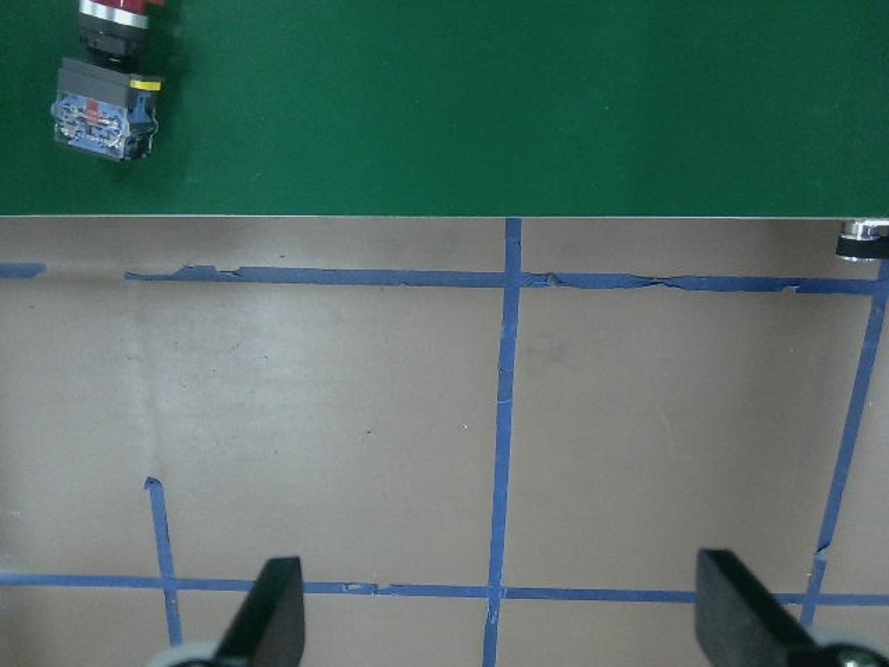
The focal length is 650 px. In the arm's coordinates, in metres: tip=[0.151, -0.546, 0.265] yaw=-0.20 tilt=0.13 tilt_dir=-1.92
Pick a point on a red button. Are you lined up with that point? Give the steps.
Red button: at (109, 111)
Going straight down, the gripper lands at: (473, 326)
Error right in the picture ≈ -0.172 m
Error up in the picture ≈ 0.128 m
Picture right, in the arm's axes = (cos(yaw), sin(yaw)) = (cos(-0.20), sin(-0.20)) = (0.980, -0.199)
Picture up, in the arm's axes = (-sin(yaw), cos(yaw)) = (0.199, 0.980)
Move = error right × picture right + error up × picture up = -0.172 × (0.980, -0.199) + 0.128 × (0.199, 0.980) = (-0.143, 0.160) m
New position = tip + move = (0.151, -0.546) + (-0.143, 0.160) = (0.008, -0.386) m
Distance to move = √((-0.143)² + 0.160²) = 0.215 m
Lined up (within 0.02 m)? 0.215 ≥ 0.02, so no
